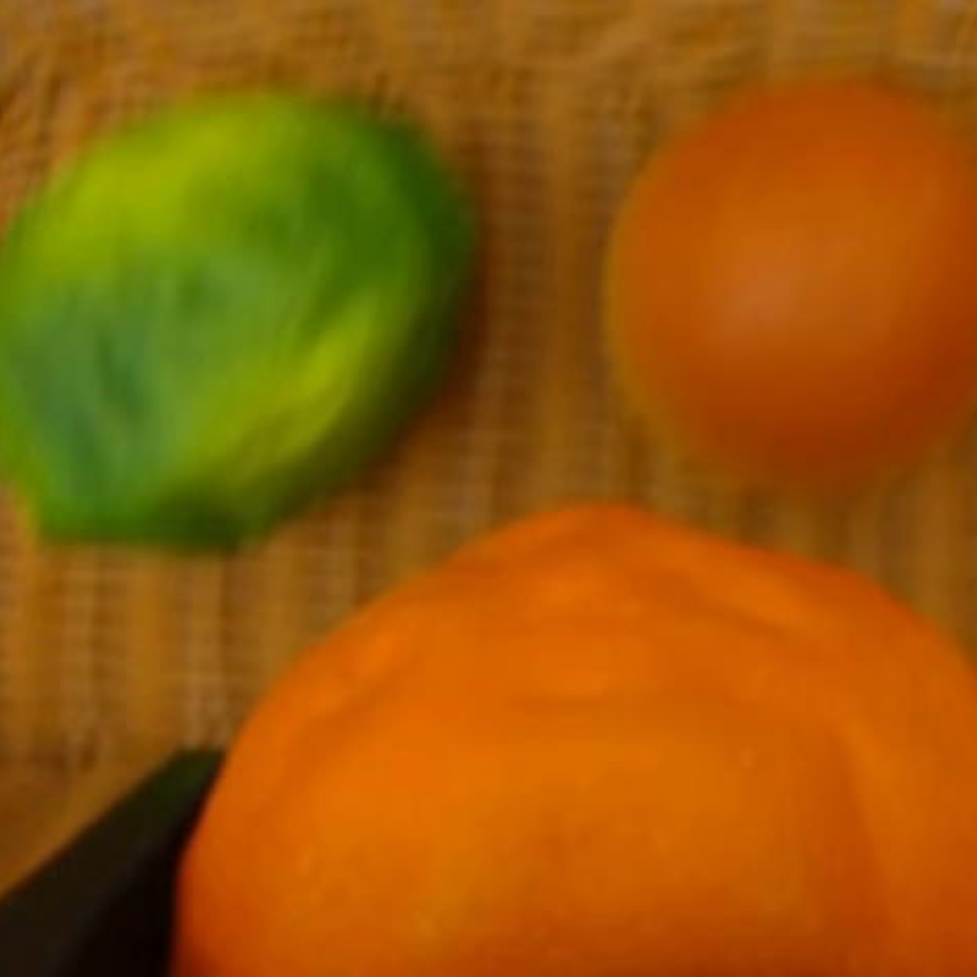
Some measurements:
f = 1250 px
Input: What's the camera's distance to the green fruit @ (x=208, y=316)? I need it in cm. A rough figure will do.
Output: Roughly 17 cm.
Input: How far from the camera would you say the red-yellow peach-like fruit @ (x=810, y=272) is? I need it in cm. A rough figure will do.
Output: Approximately 18 cm.
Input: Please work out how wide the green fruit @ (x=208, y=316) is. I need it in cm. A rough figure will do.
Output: I'd estimate 8 cm.
